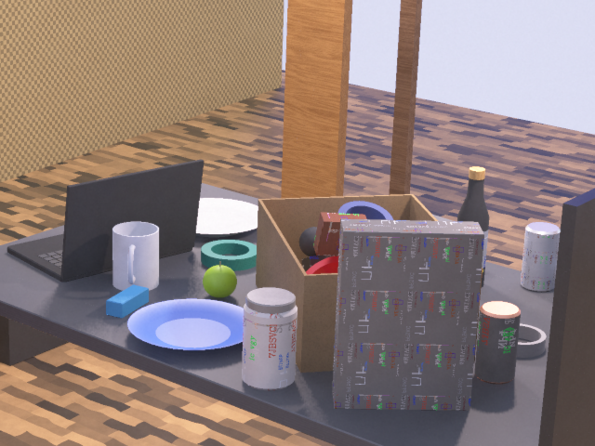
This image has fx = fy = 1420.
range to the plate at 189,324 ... 2.49 meters
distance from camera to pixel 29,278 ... 2.69 meters
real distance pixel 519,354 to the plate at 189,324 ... 0.57 meters
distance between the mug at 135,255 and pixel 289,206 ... 0.30 meters
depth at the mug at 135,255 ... 2.62 meters
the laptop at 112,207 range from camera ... 2.67 meters
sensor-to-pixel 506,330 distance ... 2.28 meters
